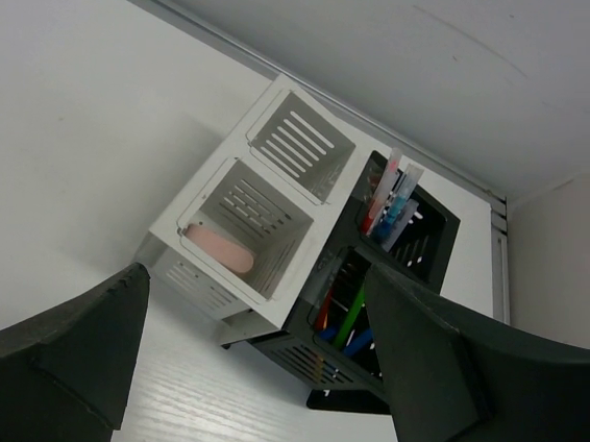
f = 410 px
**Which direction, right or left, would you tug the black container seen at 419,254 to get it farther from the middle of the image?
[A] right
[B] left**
A

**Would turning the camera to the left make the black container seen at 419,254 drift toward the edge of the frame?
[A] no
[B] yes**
B

